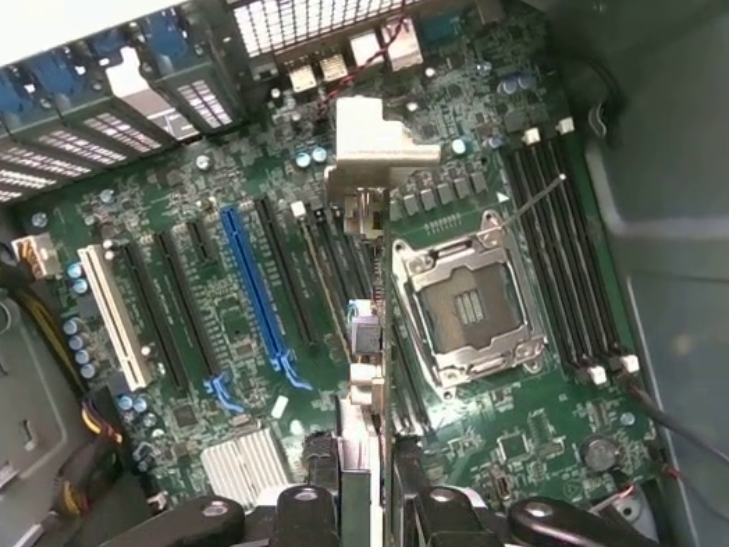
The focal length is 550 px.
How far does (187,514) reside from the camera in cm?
9.8

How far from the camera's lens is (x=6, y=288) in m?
0.267

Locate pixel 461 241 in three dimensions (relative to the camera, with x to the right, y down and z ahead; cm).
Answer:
(5.6, -1.8, 32.5)

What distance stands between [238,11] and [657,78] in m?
0.185

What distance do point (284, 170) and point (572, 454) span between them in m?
0.247

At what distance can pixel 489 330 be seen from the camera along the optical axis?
1.083 ft

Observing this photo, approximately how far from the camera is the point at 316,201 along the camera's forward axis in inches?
11.86

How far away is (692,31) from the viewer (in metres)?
0.221

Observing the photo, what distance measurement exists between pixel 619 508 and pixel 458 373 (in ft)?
0.495

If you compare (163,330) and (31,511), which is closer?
(31,511)

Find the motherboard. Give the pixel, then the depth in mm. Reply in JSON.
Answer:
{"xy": [235, 304], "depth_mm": 318}

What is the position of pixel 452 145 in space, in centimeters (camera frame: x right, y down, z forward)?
(5.0, -7.3, 31.9)

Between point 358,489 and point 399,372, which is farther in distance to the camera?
point 399,372

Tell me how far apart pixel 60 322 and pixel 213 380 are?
0.097 m

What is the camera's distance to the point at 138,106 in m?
0.226

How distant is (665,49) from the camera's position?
0.241 m

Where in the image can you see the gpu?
[359,370]

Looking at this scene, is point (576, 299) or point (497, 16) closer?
point (497, 16)

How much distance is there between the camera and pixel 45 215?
0.305m
